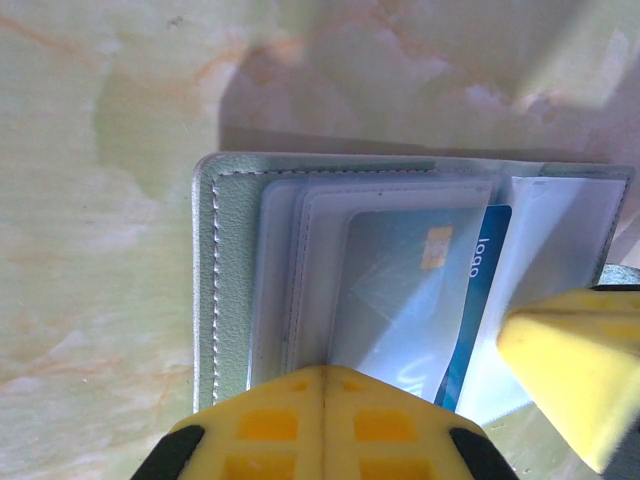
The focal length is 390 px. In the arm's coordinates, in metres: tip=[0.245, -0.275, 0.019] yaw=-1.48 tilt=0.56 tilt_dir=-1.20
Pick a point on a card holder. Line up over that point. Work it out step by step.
Card holder: at (232, 180)
Going straight down, the gripper lands at: (324, 362)
Offset right in the image ≈ -0.018 m
Offset up in the image ≈ 0.046 m
Image right, in the arm's axes = (cos(yaw), sin(yaw)) = (cos(-1.48), sin(-1.48)) = (0.091, -0.996)
Image up, in the arm's axes = (-sin(yaw), cos(yaw)) = (0.996, 0.091)
Move = offset right × image right + offset up × image up = -0.018 × (0.091, -0.996) + 0.046 × (0.996, 0.091) = (0.044, 0.022) m
New position = tip + move = (0.245, -0.275) + (0.044, 0.022) = (0.289, -0.253) m
Length of the move = √(0.044² + 0.022²) = 0.049 m
Lined up already (within 0.02 m)? 0.049 ≥ 0.02, so no
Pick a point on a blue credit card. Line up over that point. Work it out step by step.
Blue credit card: at (494, 227)
Going straight down, the gripper lands at: (324, 362)
Offset right in the image ≈ 0.052 m
Offset up in the image ≈ 0.027 m
Image right, in the arm's axes = (cos(yaw), sin(yaw)) = (cos(-1.48), sin(-1.48)) = (0.091, -0.996)
Image up, in the arm's axes = (-sin(yaw), cos(yaw)) = (0.996, 0.091)
Move = offset right × image right + offset up × image up = 0.052 × (0.091, -0.996) + 0.027 × (0.996, 0.091) = (0.032, -0.049) m
New position = tip + move = (0.245, -0.275) + (0.032, -0.049) = (0.277, -0.324) m
Length of the move = √(0.032² + (-0.049)²) = 0.059 m
Lined up already (within 0.02 m)? 0.059 ≥ 0.02, so no
